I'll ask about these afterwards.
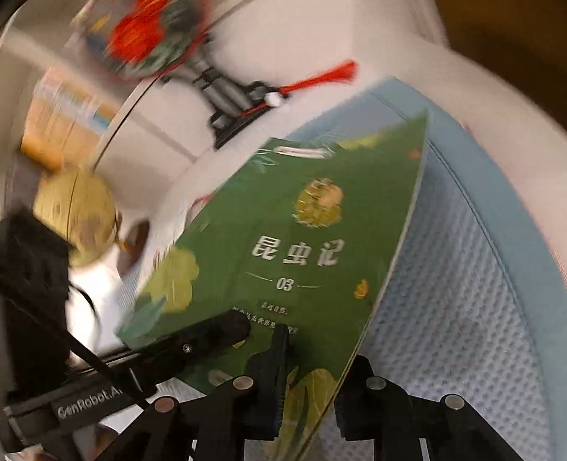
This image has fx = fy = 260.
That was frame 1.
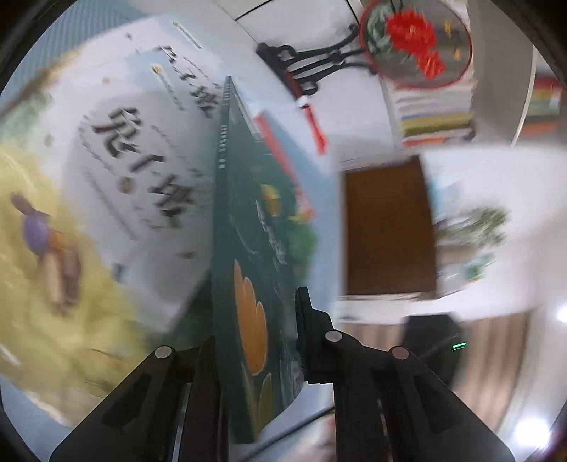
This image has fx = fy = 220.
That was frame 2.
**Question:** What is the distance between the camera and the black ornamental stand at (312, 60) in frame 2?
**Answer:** That's 28.0 cm.

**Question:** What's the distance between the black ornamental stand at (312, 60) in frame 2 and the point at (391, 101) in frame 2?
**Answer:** About 19.3 cm apart.

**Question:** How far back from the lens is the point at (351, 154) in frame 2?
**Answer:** Estimated at 56.1 cm.

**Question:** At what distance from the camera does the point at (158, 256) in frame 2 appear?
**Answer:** That's 11.4 cm.

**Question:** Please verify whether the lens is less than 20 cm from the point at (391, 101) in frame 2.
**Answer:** no

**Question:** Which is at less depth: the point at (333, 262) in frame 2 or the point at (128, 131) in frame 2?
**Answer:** Going with the point at (128, 131) in frame 2.

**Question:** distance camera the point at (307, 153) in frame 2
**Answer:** Approximately 36.9 cm.

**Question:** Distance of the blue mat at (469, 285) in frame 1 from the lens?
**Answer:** It's roughly 10.3 cm from the lens.

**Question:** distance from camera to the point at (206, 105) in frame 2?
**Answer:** The point at (206, 105) in frame 2 sits about 15.4 cm away.

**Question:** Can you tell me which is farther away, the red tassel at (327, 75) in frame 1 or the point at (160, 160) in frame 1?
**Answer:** It would be the point at (160, 160) in frame 1.

